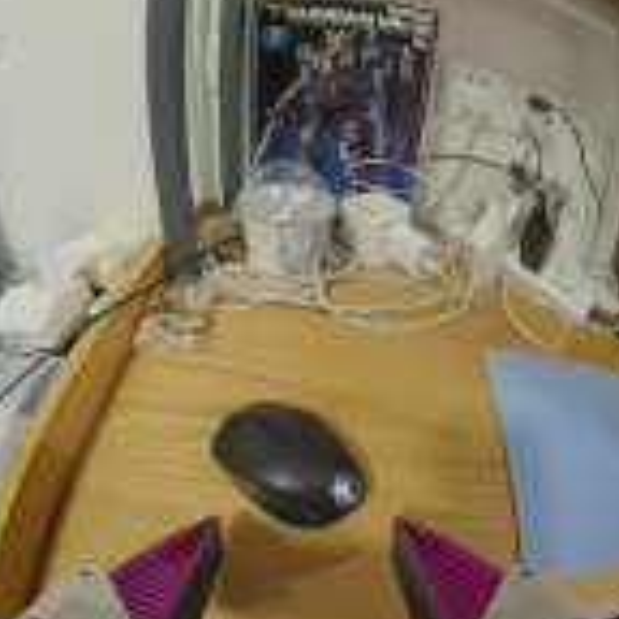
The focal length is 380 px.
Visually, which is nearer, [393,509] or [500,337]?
[393,509]

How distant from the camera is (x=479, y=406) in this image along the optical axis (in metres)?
0.274

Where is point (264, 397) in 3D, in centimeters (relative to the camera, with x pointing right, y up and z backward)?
(-3.3, -6.4, -27.1)

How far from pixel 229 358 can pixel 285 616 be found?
199mm

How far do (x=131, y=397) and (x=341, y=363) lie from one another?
0.560 feet

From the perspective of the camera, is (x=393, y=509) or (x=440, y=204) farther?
(x=440, y=204)

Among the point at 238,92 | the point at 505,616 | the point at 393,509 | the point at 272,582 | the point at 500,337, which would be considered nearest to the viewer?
the point at 505,616

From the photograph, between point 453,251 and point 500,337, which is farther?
point 453,251

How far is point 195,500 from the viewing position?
0.205 meters

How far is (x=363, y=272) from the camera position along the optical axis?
0.405 m

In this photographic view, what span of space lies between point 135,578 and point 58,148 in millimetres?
672

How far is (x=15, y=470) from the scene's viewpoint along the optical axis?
0.522 ft

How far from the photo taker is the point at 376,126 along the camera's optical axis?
382 millimetres

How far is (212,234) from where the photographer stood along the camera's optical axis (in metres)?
0.407

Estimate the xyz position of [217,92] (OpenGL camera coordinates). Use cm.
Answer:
(-11.1, 27.9, -40.4)

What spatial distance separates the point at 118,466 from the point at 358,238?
1.057ft

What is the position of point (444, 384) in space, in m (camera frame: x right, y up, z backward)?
(0.111, -0.058, -0.288)

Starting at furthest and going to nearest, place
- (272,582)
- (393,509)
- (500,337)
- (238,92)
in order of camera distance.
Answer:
(238,92)
(500,337)
(393,509)
(272,582)

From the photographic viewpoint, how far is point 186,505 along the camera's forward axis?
20.2cm

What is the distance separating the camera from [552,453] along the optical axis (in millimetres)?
237

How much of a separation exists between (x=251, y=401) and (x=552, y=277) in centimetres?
37.0

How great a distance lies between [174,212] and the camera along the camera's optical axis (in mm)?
318

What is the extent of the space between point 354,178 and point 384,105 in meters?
0.099
